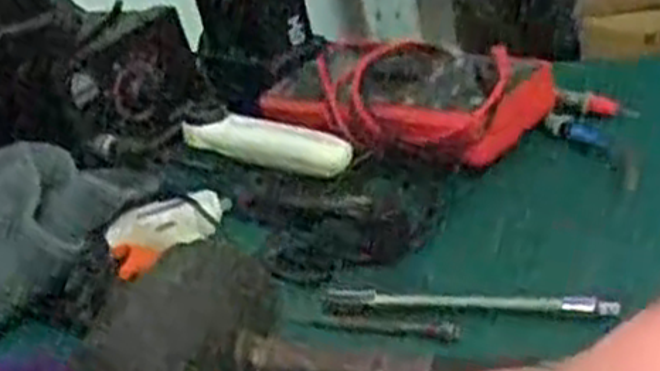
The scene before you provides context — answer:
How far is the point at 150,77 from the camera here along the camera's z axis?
72.5cm

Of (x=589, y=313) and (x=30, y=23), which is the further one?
(x=30, y=23)

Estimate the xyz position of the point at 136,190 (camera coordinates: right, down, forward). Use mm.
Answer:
(-119, 3, 681)

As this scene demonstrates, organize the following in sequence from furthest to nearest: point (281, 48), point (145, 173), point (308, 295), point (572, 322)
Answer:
point (281, 48), point (145, 173), point (308, 295), point (572, 322)

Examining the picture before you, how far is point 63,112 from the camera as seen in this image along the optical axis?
2.314ft

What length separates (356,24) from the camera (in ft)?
5.64

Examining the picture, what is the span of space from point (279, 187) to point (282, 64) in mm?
173

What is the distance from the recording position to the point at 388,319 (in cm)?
52.8

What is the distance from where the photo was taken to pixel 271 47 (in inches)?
30.77

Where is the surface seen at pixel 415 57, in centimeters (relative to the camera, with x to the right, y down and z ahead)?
(5.5, -8.2, 70.4)

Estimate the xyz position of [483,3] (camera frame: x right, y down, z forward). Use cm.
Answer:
(26.0, -30.8, 185.9)

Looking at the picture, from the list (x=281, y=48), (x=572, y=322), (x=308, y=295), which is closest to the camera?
(x=572, y=322)

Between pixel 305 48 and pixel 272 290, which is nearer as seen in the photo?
pixel 272 290

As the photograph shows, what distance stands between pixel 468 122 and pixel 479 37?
1391 millimetres

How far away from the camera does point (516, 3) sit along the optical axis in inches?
72.74

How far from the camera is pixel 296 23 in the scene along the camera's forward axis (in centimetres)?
76.7

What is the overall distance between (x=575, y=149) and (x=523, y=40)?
1327mm

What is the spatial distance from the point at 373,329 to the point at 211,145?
20.2cm

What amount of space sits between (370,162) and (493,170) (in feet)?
0.23

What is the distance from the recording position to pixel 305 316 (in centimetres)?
54.8

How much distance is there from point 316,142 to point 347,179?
1.33 inches

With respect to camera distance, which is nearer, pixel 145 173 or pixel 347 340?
pixel 347 340

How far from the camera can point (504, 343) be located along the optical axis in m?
0.50
